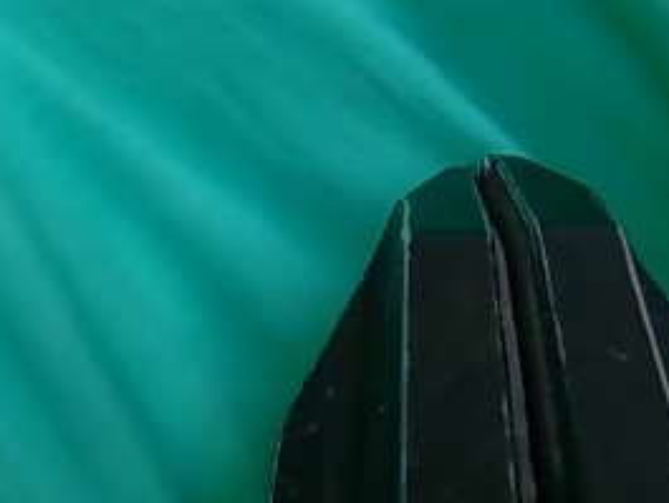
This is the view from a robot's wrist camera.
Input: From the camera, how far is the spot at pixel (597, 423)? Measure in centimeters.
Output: Roughly 6.2 centimeters.
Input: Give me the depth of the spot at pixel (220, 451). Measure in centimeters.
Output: Roughly 8.6 centimeters.
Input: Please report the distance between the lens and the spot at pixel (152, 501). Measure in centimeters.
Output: Roughly 8.3 centimeters.
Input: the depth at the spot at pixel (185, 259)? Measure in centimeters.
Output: Roughly 9.8 centimeters.
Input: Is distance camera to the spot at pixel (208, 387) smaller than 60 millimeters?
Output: Nope.
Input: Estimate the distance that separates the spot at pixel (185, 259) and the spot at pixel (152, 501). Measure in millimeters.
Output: Roughly 24 millimeters.
